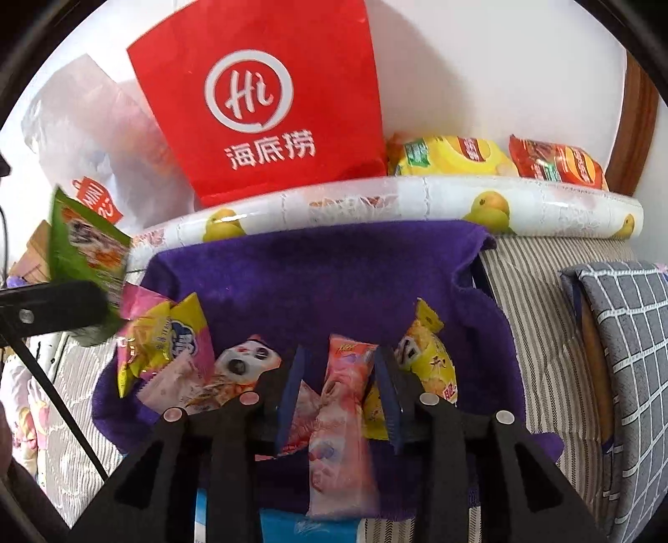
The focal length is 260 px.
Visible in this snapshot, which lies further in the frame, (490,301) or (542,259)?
(542,259)

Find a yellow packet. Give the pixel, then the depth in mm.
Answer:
(430, 359), 115 mm

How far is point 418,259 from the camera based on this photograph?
202mm

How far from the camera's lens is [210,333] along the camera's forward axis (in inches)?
8.23

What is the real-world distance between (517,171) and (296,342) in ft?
1.05

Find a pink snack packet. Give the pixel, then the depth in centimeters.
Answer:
(338, 417), 11.5 centimeters

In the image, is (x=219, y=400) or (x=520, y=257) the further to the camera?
(x=520, y=257)

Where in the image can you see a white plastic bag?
[104,138]

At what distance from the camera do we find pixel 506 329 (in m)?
0.14

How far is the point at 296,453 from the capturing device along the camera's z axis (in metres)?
0.14

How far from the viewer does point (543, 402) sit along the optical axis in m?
0.13

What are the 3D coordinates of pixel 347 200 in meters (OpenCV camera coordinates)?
(0.007, -0.070, 0.208)

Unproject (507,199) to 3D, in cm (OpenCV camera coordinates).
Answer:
(15.1, -7.7, 18.7)

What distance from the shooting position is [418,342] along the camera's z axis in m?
0.12

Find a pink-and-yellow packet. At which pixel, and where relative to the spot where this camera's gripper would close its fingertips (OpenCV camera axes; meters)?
[167, 346], offset (-0.125, 0.008, 0.023)

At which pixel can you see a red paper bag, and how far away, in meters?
(267, 104), 0.181 meters

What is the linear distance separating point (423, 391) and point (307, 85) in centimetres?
22.8

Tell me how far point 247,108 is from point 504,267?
0.927 ft

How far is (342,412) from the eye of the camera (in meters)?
0.12

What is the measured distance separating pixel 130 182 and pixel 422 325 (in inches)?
13.50

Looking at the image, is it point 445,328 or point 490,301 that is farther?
point 445,328

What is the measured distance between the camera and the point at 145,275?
0.23 m

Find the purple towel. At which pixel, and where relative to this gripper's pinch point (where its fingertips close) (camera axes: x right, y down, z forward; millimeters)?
[317,267], offset (-20, -52, 98)
